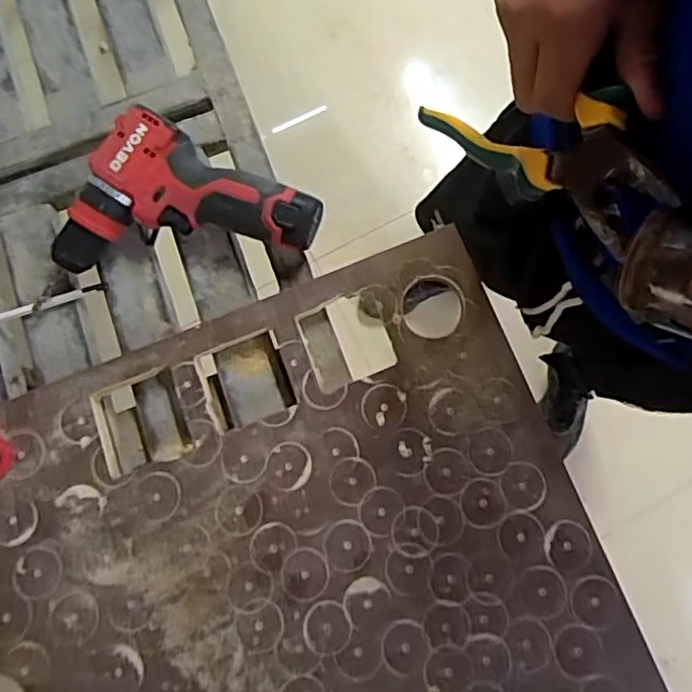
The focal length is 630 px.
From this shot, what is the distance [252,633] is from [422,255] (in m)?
0.309

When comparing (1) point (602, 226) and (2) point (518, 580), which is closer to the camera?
(1) point (602, 226)

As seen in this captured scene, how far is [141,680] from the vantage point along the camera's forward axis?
0.504 m

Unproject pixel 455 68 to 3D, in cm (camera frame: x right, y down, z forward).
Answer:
(26.7, -67.4, 143.6)

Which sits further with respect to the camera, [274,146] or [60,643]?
[274,146]

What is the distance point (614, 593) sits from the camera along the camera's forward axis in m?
0.483

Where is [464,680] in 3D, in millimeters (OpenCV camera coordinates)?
(86, 232, 491)

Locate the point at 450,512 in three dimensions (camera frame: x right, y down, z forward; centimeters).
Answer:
(8.0, 12.1, 50.1)

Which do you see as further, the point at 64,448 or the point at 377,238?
the point at 377,238

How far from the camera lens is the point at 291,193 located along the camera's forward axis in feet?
1.638

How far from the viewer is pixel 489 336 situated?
51.1 centimetres

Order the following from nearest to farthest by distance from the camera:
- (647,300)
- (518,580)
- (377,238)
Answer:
(647,300), (518,580), (377,238)

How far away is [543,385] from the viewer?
1262 mm

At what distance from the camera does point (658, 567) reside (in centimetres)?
127.0

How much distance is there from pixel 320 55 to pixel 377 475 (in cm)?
124.1

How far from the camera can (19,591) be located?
514 mm

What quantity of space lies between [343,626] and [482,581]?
106 millimetres

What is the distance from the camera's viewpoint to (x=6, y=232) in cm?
56.2

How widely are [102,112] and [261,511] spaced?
379 millimetres

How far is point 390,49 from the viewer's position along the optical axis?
4.749ft

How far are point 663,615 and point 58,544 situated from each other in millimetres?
1189

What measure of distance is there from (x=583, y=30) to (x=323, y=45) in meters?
1.335

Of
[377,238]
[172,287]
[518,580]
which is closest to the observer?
[518,580]
